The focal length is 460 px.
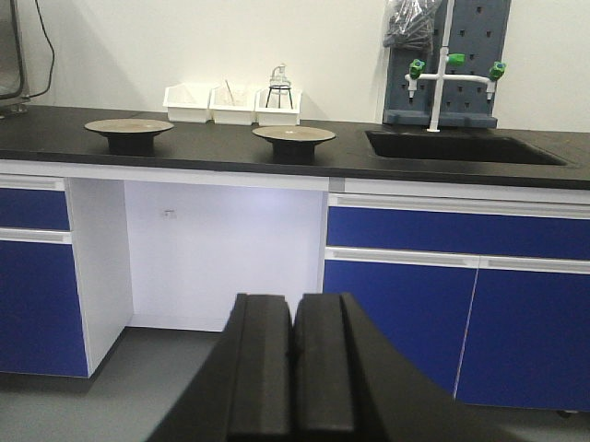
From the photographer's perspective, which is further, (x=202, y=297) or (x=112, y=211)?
(x=202, y=297)

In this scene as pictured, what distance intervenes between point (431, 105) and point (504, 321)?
84.8 cm

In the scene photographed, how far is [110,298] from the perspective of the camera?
146.6 cm

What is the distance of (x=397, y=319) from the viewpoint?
1.219m

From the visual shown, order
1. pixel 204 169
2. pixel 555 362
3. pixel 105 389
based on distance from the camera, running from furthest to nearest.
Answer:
pixel 105 389 → pixel 555 362 → pixel 204 169

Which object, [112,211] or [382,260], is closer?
[382,260]

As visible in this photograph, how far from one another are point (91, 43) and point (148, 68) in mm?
226

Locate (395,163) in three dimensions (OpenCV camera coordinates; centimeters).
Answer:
(24.9, -11.0, 113.9)

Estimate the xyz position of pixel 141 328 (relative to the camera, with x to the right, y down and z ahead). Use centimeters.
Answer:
(-56.9, 44.9, 171.8)

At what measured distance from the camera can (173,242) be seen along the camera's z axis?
5.189ft

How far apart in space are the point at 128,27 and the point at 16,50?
0.390 meters

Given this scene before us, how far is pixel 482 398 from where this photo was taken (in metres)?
1.279

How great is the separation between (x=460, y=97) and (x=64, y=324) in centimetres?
150.3

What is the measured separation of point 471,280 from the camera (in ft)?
3.837

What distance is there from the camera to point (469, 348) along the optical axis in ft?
4.038

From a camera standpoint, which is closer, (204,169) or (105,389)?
(204,169)

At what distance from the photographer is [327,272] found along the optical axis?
3.908 ft

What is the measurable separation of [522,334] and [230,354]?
1.311 metres

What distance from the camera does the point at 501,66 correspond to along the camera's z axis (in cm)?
136.0

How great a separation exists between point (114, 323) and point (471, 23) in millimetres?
1584

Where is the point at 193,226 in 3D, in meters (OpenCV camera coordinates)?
(-0.344, 0.062, 1.557)

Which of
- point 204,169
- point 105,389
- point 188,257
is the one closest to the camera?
point 204,169

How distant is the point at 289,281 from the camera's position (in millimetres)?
1607
